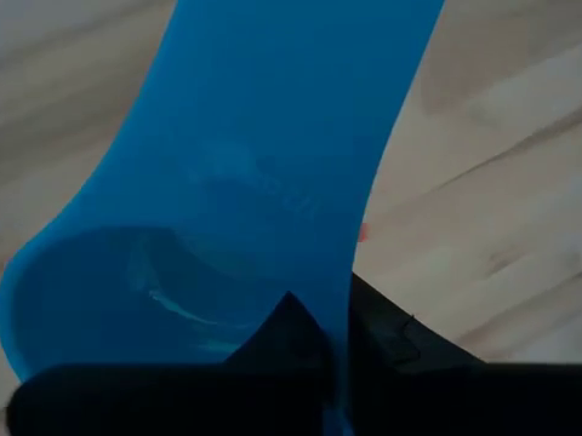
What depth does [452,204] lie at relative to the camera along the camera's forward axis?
271 millimetres

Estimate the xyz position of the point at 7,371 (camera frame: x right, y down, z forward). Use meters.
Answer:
(-0.167, 0.090, 0.231)

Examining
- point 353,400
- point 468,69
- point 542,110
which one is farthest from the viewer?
point 542,110

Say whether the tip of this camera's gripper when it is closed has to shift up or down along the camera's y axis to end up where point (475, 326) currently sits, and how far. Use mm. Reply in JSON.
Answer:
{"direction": "down", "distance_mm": 69}

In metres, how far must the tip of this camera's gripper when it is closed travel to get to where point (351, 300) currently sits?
0.025

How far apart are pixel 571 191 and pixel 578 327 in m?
0.141

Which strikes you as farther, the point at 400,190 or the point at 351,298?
the point at 400,190

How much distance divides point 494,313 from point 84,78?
1.078 ft

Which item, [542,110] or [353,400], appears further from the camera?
[542,110]

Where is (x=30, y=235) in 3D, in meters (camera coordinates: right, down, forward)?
(-0.139, 0.009, 0.210)

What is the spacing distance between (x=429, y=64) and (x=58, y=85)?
20.2 centimetres

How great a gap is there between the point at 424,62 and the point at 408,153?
0.178 feet

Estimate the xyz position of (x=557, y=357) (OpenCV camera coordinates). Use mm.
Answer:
(249, 131, 358)

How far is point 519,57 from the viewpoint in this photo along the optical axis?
246mm

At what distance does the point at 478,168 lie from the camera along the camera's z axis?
0.873 ft

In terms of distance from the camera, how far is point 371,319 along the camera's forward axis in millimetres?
74

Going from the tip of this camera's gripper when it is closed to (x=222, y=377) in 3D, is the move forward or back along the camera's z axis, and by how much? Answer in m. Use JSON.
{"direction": "back", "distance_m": 0.075}

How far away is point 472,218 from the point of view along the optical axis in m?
0.279

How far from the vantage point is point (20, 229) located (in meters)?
0.208

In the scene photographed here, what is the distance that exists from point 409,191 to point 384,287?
0.071 meters

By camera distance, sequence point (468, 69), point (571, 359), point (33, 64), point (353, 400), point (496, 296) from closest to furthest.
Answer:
point (353, 400)
point (33, 64)
point (468, 69)
point (496, 296)
point (571, 359)

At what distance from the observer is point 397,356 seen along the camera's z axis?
6.1 cm

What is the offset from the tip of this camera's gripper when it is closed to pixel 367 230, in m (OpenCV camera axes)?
(0.039, -0.012, 0.151)

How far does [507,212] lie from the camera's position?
285mm

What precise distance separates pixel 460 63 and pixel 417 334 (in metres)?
0.220

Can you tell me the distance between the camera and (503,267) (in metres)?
0.302

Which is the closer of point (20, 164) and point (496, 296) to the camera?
point (20, 164)
